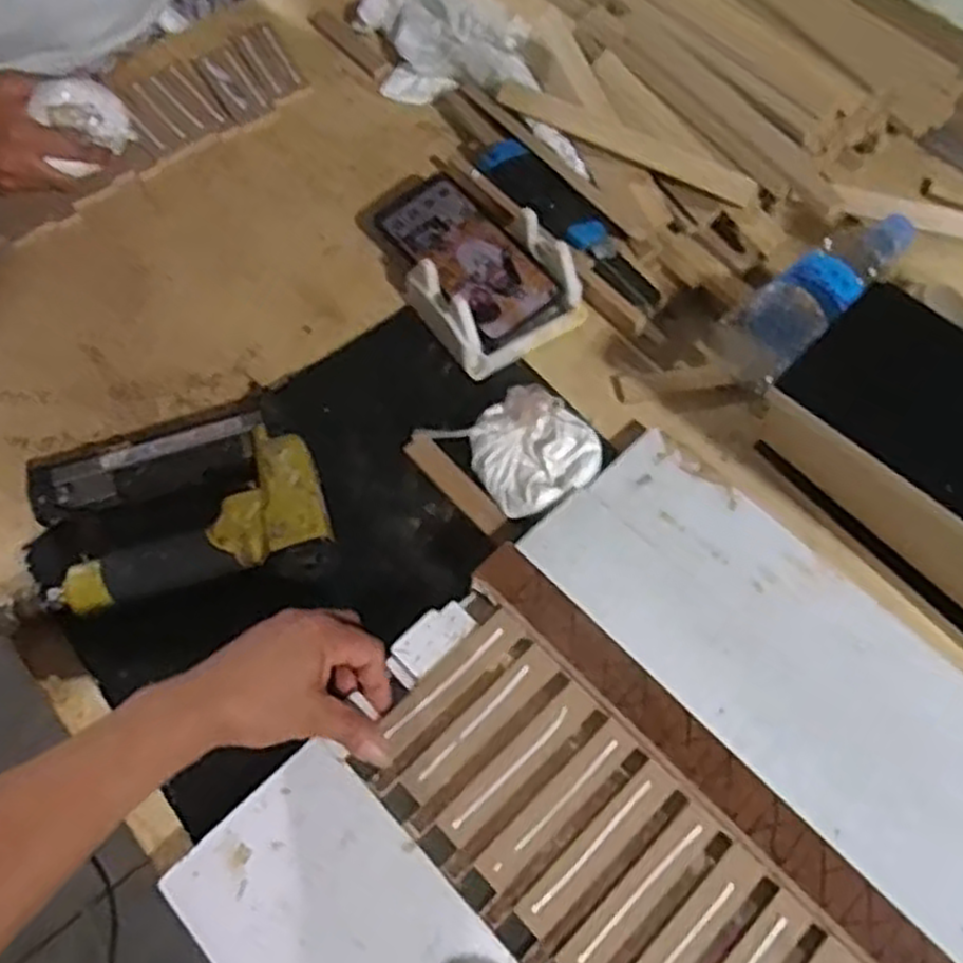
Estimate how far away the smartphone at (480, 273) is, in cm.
65.6
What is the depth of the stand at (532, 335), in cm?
64.6
